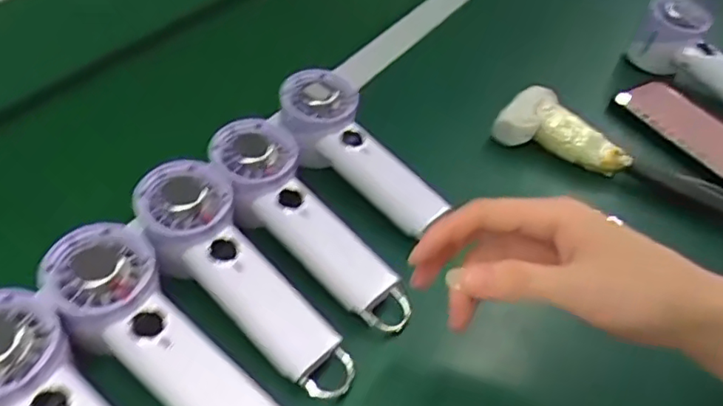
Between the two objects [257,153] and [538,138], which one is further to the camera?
[538,138]

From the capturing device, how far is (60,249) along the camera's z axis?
359 millimetres

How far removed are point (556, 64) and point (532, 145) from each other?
37.1 cm

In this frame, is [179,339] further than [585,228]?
Yes

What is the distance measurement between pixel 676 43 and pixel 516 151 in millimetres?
245

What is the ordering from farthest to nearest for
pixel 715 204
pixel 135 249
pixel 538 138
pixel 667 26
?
pixel 667 26, pixel 538 138, pixel 715 204, pixel 135 249

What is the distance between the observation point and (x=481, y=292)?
0.939 ft

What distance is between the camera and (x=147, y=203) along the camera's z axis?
392 millimetres

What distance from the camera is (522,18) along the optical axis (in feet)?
2.304

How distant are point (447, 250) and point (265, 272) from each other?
0.137 metres

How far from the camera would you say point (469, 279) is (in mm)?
285

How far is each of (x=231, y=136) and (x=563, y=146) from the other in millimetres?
302

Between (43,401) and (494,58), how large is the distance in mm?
741

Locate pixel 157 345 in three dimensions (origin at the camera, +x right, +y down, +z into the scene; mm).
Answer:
(-121, 85, 346)

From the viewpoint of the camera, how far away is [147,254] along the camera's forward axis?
366 millimetres

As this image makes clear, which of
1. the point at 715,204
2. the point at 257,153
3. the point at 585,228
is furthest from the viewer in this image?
the point at 715,204

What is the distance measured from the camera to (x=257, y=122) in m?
0.451

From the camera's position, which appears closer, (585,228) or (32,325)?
(585,228)

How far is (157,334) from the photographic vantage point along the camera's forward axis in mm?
350

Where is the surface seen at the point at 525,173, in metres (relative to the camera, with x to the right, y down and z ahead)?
(0.158, -0.029, 0.559)

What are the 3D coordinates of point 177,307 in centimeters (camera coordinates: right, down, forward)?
(-11.7, 6.7, 37.1)

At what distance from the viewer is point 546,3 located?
0.644 meters

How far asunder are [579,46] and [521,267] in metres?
0.601
